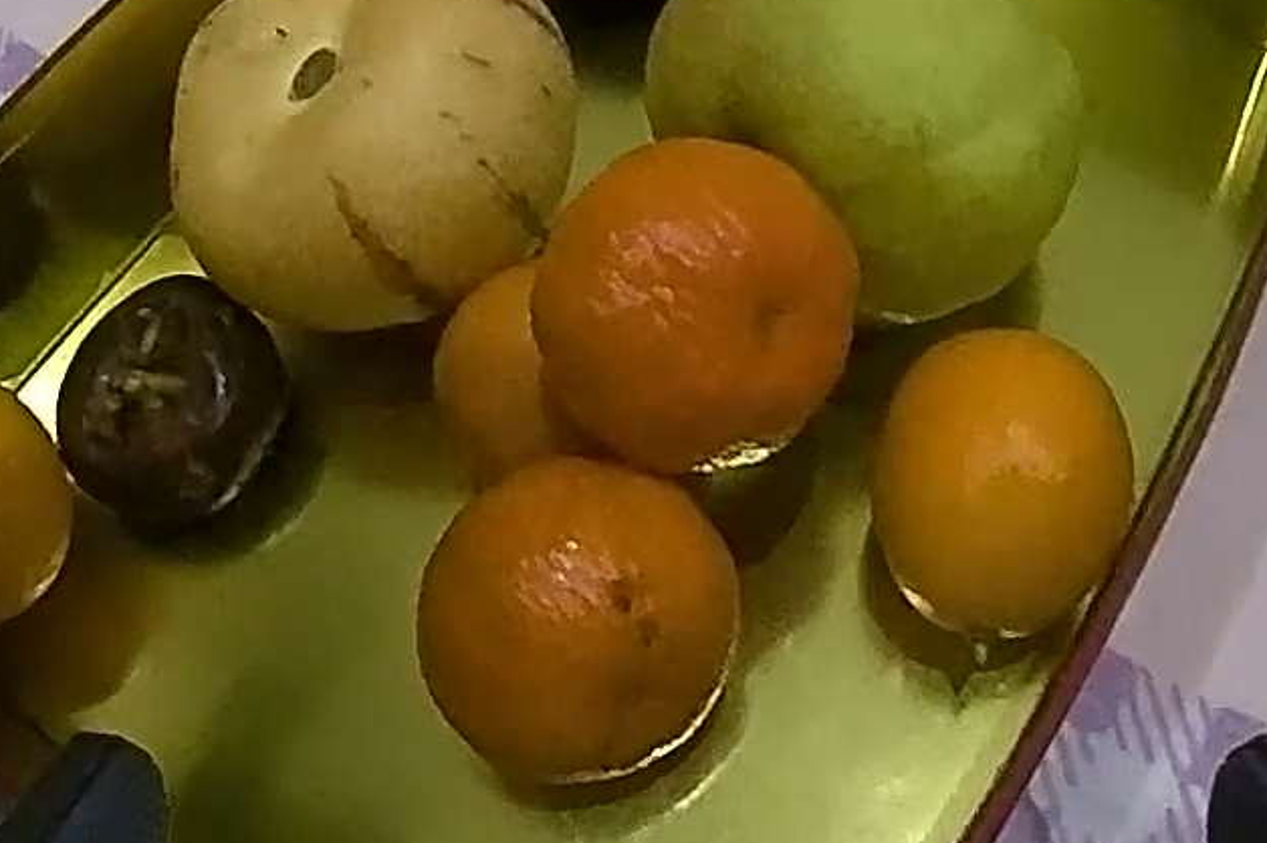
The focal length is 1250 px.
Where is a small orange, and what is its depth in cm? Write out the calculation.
Position in the image: (1003, 450)
Endpoints: (1002, 329), (1002, 640)
Size in pixels = 640 - 329 = 311 px
Physical size ≈ 4.1 cm
Depth = focal length · physical size / size in pixels = 1250 · 4.1 / 311 = 16.5 cm
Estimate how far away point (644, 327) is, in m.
0.141
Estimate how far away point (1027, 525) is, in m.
0.151
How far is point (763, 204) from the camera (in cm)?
14.3
